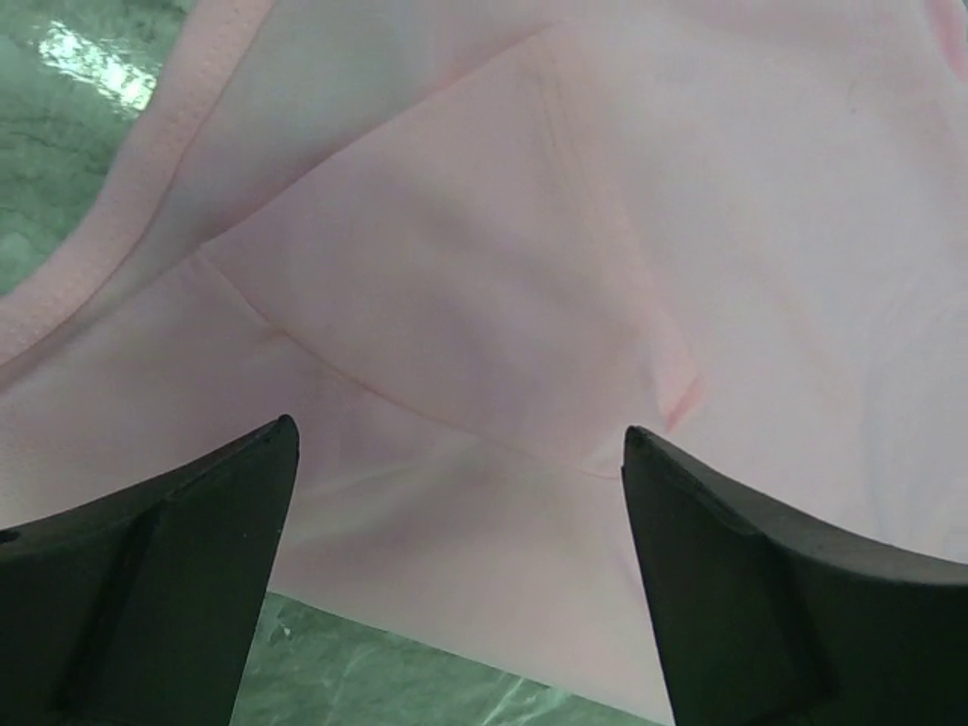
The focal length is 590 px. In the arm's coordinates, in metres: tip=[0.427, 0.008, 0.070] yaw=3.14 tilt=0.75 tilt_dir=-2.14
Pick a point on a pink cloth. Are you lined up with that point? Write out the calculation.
Pink cloth: pixel (475, 238)
Going straight down, the gripper lands at: (391, 378)
Gap right in the picture: about 0.030 m
Gap up in the picture: about 0.046 m
Picture right, in the arm's axes = (cos(yaw), sin(yaw)) = (cos(3.14), sin(3.14)) = (-1.000, 0.002)
Picture up, in the arm's axes = (-sin(yaw), cos(yaw)) = (-0.002, -1.000)
Move = gap right * picture right + gap up * picture up = 0.030 * (-1.000, 0.002) + 0.046 * (-0.002, -1.000) = (-0.030, -0.046) m
New position = tip + move = (0.427, 0.008) + (-0.030, -0.046) = (0.397, -0.038) m
Distance to move = sqrt((-0.030)^2 + (-0.046)^2) = 0.055 m
Lined up (within 0.02 m)? 0.055 >= 0.02, so no
